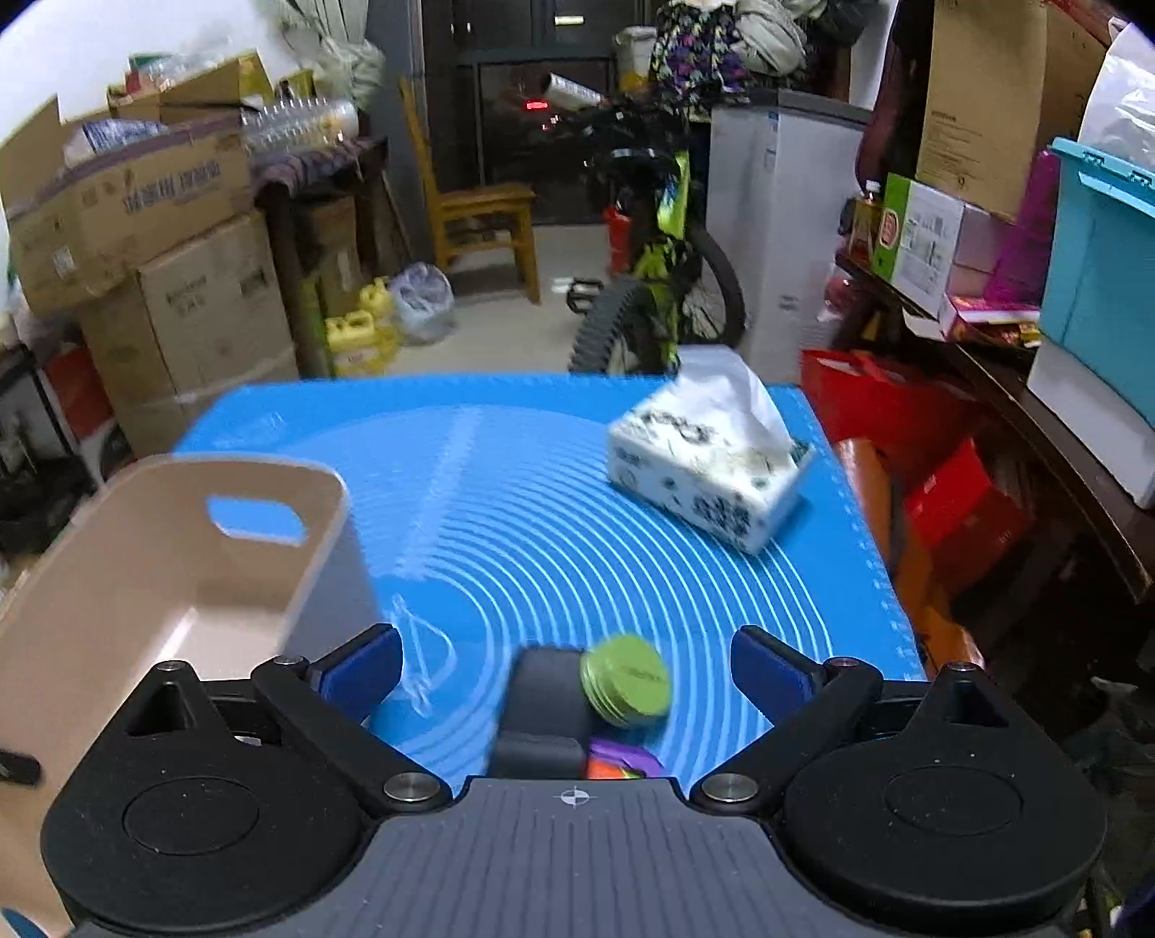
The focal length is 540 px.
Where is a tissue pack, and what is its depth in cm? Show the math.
Position in the image: (683, 460)
Edge pixels: (677, 515), (727, 414)
Size in the image = √((727 - 677)² + (515 - 414)²) = 113 px
Actual size ≈ 8.2 cm
Distance from the camera = focal length × actual size / size in the image = 540 × 8.2 / 113 = 39.2 cm
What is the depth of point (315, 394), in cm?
55.4
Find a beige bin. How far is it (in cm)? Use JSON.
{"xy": [142, 581], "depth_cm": 28.1}
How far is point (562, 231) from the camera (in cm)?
276.3
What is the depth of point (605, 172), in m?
0.683
